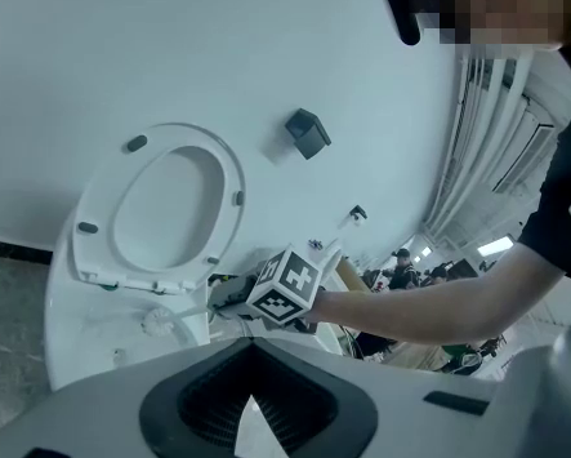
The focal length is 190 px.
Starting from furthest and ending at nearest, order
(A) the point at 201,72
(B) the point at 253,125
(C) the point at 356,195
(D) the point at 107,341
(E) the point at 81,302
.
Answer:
(C) the point at 356,195 > (B) the point at 253,125 > (A) the point at 201,72 > (D) the point at 107,341 > (E) the point at 81,302

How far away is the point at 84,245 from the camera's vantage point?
266 mm

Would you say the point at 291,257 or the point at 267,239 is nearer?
the point at 291,257

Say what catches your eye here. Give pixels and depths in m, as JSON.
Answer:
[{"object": "toilet brush", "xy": [156, 320], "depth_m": 0.450}]

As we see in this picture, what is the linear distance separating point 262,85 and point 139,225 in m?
0.623

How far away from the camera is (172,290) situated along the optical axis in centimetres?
46.7

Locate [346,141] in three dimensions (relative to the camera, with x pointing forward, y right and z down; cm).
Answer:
(107.7, 35.7, -50.0)

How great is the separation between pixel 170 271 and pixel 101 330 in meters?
0.258

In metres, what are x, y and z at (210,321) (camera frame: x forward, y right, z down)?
(1.034, -0.436, 0.564)

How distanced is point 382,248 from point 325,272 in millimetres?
2656

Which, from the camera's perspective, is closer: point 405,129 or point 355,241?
point 405,129

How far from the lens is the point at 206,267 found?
1.703ft

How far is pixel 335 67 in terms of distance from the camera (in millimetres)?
717

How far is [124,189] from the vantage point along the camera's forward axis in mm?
290

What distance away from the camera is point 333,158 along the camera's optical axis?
1114 millimetres

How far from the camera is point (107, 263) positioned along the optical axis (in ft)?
1.046

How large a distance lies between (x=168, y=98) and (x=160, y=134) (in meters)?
0.304

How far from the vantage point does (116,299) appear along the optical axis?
1.145 feet
